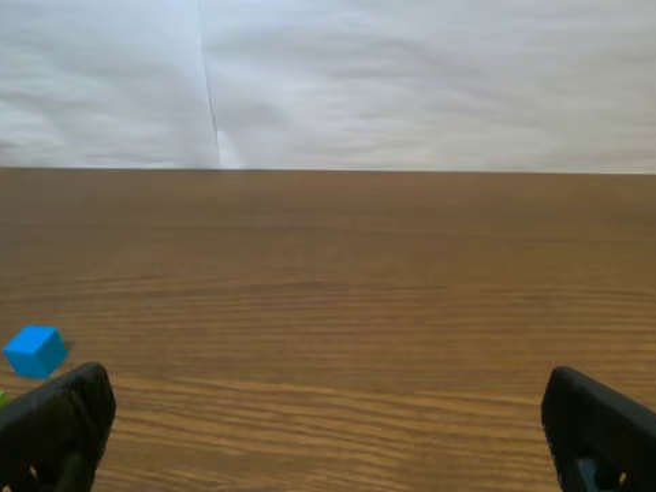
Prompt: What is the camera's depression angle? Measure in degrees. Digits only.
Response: 33

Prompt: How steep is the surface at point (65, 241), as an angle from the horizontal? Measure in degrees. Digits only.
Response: 0

